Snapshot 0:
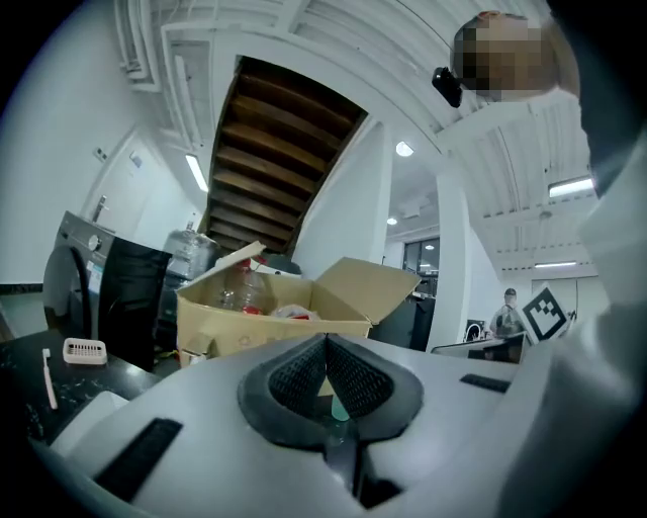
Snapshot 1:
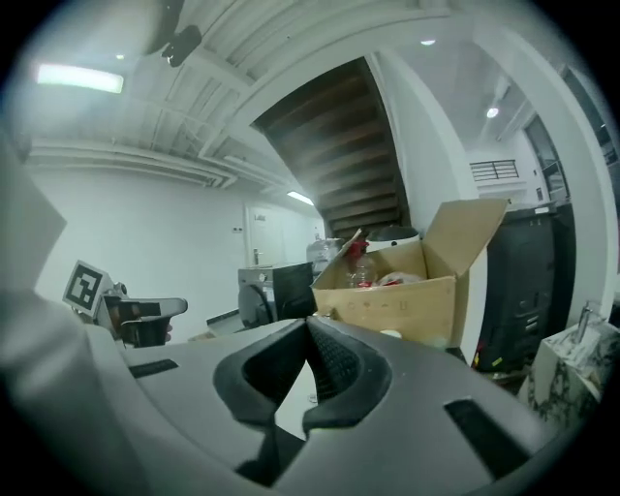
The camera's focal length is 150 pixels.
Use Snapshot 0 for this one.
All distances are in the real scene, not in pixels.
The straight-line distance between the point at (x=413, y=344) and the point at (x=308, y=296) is 106.8 cm.
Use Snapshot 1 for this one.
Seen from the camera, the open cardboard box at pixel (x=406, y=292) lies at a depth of 38.9 cm.
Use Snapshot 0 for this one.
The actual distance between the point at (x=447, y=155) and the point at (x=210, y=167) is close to 253.5 cm.
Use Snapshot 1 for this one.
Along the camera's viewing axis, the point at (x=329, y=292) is 55.6 cm out.
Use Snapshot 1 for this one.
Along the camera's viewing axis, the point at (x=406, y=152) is 126.8 cm out.
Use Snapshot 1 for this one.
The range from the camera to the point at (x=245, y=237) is 265.7 cm.
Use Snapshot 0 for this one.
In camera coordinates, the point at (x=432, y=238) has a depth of 586.5 cm.
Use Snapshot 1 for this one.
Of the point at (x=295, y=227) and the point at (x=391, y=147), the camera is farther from the point at (x=295, y=227).
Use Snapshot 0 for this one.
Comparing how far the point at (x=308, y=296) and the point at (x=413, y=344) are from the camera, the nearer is the point at (x=308, y=296).
